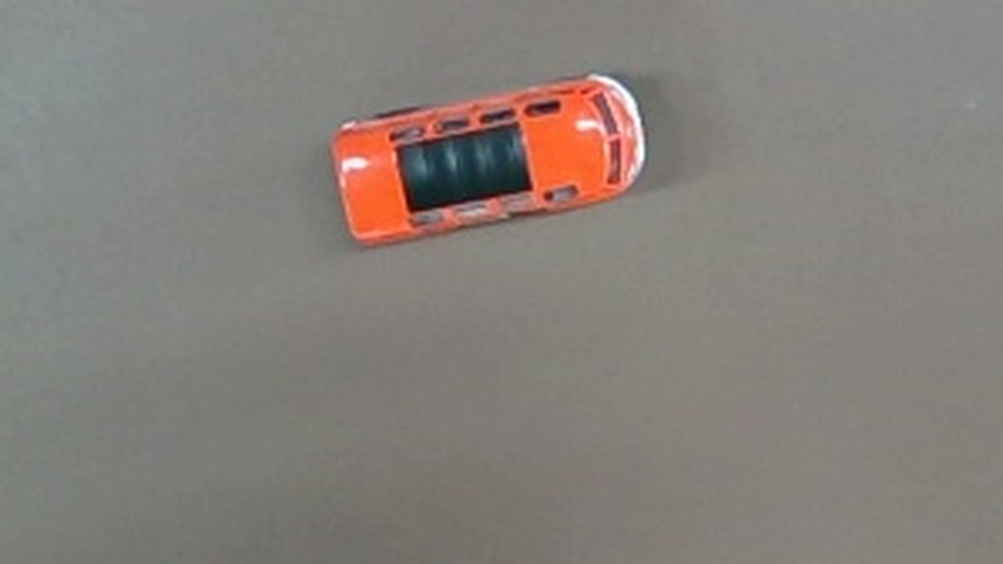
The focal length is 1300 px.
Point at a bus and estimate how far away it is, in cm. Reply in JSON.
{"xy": [488, 152], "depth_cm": 50.6}
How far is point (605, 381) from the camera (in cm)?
57.5
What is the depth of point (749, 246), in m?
0.562
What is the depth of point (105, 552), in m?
0.596
